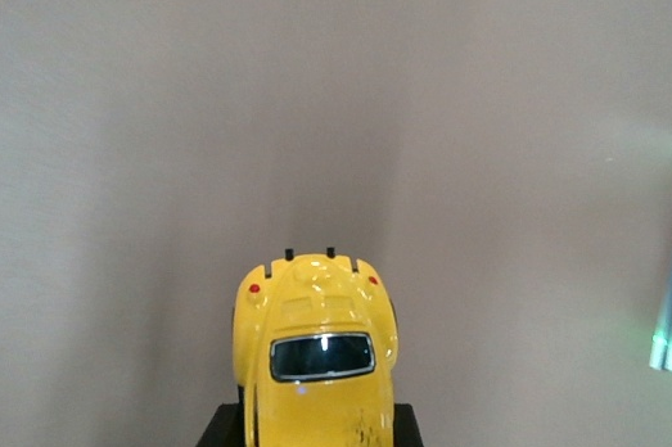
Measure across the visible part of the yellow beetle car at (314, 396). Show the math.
Real size: about 3.8 cm
Edge pixels: (243, 396), (392, 396)
Apparent size = 392 - 243 = 149 px
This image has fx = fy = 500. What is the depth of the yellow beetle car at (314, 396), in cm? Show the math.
Depth = focal length * real size / apparent size = 500 * 3.8 / 149 = 12.8 cm
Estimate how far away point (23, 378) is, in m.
0.195
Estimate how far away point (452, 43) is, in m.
0.271
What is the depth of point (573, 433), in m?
0.327
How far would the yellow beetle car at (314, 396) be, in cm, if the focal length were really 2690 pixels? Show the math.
Depth = focal length * real size / apparent size = 2690 * 3.8 / 149 = 68.6 cm
